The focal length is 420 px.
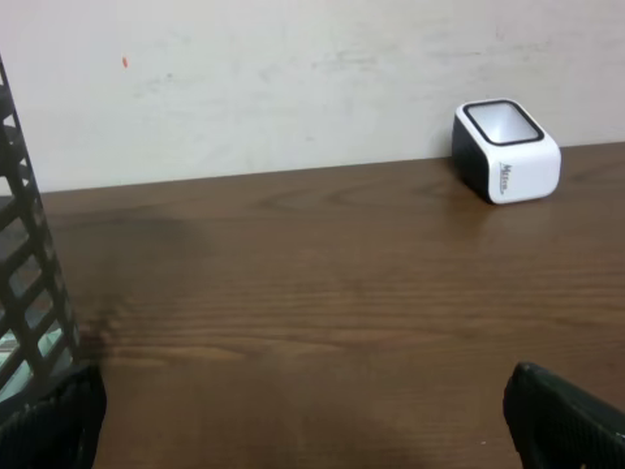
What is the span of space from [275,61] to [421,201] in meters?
0.259

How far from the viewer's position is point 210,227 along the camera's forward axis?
49.6 centimetres

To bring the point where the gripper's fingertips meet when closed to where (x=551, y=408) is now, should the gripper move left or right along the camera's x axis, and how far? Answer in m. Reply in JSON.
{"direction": "right", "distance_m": 0.048}

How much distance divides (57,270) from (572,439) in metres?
0.268

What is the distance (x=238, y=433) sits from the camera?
0.877 feet

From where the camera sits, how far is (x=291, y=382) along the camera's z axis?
0.981ft

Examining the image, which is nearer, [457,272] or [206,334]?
[206,334]

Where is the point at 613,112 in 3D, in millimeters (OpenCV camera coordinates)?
(430, -174, 611)

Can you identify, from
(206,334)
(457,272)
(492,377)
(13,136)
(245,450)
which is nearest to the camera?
(13,136)

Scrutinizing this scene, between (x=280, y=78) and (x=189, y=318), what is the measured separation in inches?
13.65

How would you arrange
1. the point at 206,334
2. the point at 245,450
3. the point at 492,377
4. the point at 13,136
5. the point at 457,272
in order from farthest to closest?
the point at 457,272
the point at 206,334
the point at 492,377
the point at 245,450
the point at 13,136

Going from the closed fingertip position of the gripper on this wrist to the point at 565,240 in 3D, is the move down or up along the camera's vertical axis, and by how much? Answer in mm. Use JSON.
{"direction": "up", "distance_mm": 28}

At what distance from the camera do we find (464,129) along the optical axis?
51.0 centimetres

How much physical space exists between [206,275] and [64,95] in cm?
34.8

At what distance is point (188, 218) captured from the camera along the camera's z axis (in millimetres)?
518

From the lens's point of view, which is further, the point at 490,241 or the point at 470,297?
the point at 490,241

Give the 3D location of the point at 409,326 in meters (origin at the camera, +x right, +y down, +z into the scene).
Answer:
(0.077, 0.073, 0.339)

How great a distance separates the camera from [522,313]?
343mm

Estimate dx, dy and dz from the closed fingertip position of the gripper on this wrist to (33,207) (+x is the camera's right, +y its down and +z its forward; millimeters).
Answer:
(-148, -48, 128)

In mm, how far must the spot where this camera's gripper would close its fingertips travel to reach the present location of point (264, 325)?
261

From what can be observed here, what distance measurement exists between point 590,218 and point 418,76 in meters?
0.272

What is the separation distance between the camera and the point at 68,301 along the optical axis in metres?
0.267

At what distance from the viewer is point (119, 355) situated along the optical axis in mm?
330

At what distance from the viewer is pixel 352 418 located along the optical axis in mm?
272

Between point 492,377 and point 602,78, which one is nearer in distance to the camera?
point 492,377

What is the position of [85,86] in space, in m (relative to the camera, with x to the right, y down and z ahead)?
(-0.301, -0.195, 0.548)

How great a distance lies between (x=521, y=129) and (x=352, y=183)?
21.2 cm
